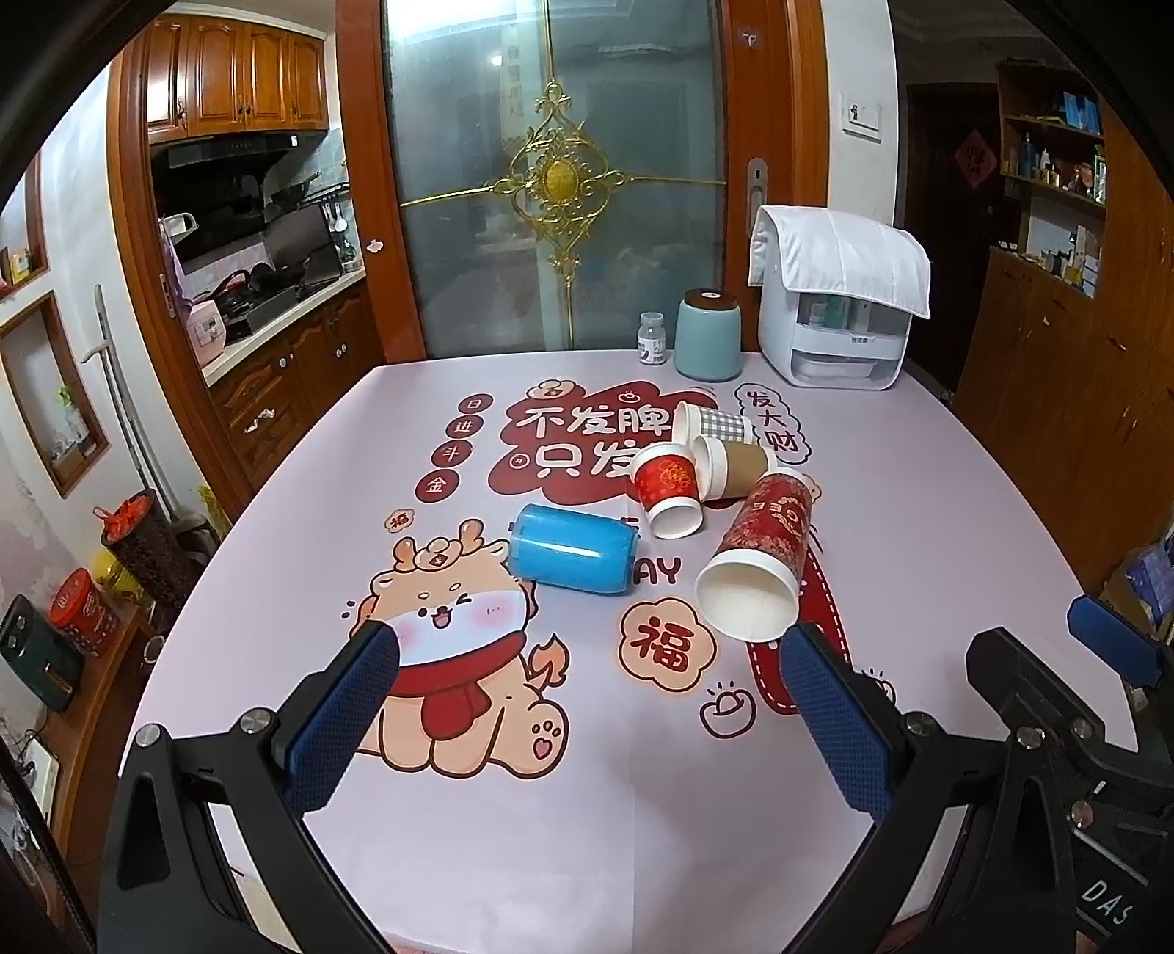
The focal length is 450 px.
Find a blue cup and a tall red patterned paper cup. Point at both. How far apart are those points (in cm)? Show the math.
Blue cup: pixel (560, 548), depth ≈ 38.3 cm
Tall red patterned paper cup: pixel (748, 591), depth ≈ 35.4 cm
Gap in the image plane ≈ 16.1 cm
Depth gap = 38.3 - 35.4 = 2.9 cm
Distance = √(gap in the image plane² + depth gap²) = √(16.1² + 2.9²) = 16.4 cm
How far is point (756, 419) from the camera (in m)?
0.63
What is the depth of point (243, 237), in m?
1.54
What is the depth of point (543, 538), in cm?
38.6
